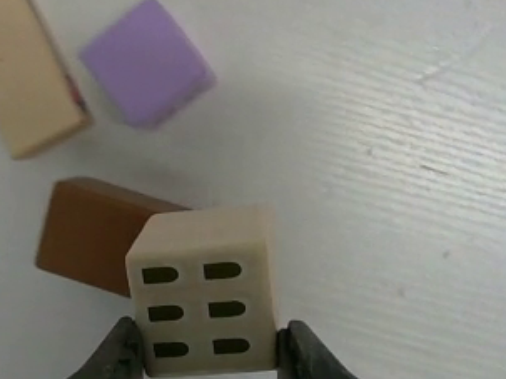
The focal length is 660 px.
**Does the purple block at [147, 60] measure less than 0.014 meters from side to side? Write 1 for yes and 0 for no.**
0

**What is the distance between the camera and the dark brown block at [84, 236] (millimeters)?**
210 millimeters

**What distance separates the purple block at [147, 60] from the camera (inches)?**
7.9 inches

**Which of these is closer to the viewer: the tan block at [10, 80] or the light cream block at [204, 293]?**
the light cream block

